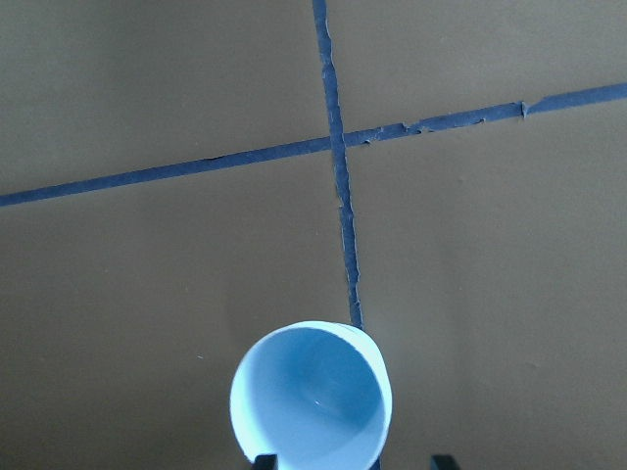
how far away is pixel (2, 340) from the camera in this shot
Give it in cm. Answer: 38.0 centimeters
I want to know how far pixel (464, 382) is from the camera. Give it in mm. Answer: 295 millimeters
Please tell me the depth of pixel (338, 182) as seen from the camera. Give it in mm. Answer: 324 millimeters
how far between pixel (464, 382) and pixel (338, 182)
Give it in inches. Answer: 6.3 inches
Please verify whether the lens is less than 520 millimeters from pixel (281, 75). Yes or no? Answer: Yes
